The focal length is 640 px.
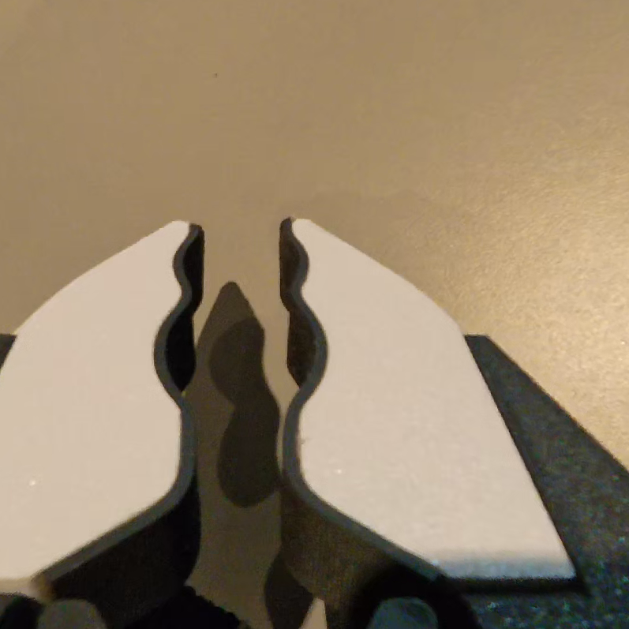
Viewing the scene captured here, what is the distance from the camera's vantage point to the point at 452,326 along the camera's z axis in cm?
10.3

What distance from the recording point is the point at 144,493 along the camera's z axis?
0.233ft

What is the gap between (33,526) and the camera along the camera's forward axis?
0.066 metres

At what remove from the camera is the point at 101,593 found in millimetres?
66

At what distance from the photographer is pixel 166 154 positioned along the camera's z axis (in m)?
0.181
